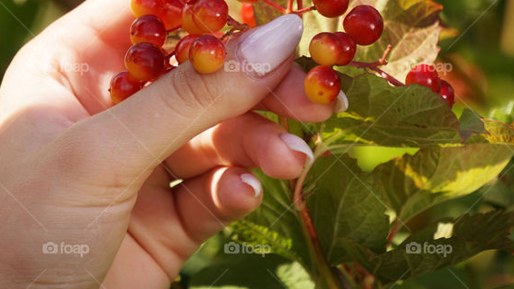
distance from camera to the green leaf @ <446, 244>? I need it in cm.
24.5 centimeters, roughly.
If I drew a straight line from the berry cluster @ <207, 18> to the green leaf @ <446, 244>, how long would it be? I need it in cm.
My estimate is 7.3 centimeters.
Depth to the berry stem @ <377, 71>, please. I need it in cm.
About 24.9 centimeters from the camera.
